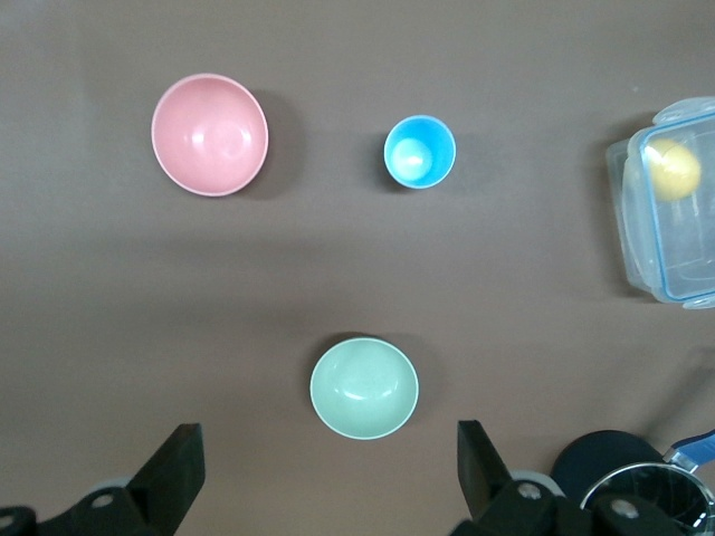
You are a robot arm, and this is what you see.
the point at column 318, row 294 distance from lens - 57 cm
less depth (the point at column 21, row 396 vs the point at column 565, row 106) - the point at column 565, row 106
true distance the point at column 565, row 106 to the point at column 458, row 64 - 14 cm
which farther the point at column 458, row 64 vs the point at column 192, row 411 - the point at column 192, row 411
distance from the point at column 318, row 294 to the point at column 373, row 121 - 23 cm
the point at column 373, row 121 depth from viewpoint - 53 cm
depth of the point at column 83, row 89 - 54 cm
